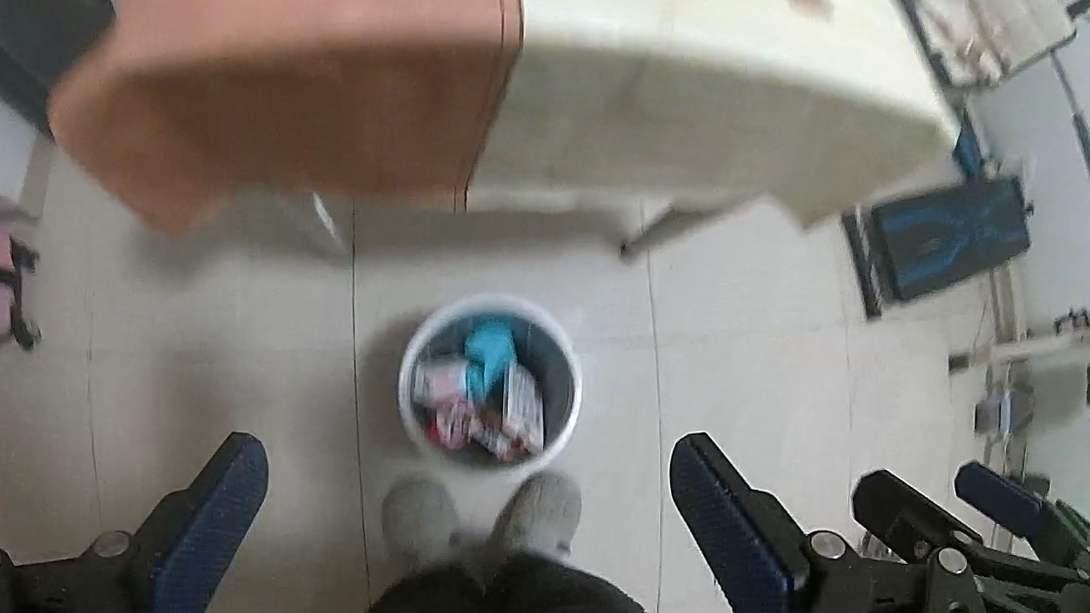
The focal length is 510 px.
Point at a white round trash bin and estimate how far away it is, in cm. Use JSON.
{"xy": [546, 354], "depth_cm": 73.9}
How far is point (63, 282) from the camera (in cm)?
89.6
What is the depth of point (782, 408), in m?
1.02
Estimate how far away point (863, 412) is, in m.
1.06
